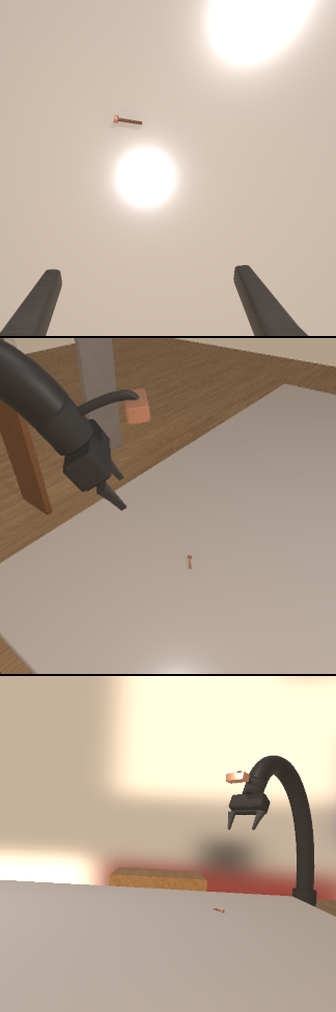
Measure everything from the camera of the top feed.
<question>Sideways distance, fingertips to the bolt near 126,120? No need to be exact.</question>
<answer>Roughly 0.02 m to the left for the bolt near 126,120.</answer>
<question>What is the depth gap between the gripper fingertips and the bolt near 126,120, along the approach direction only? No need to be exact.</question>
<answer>Around 0.26 m forward.</answer>
